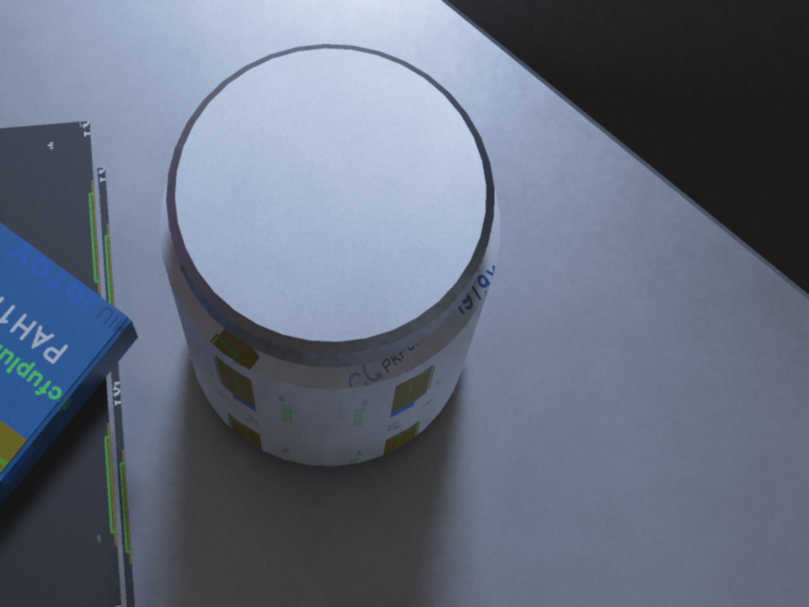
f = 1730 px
the jar @ column 329, row 249/the spot at pixel column 496, row 163 farther from lens:
the spot at pixel column 496, row 163
closest between the spot at pixel column 518, row 126 and the spot at pixel column 200, row 342:
the spot at pixel column 200, row 342
the spot at pixel column 60, row 350 rearward offset from the spot at pixel column 178, row 235:
5.3 cm
the spot at pixel column 364, row 355 distance from viewpoint:
34.6 cm
depth reading for the spot at pixel column 373, row 244:
34.7 cm
3D distance between the spot at pixel column 373, row 244 and the spot at pixel column 200, row 342:
5.0 cm
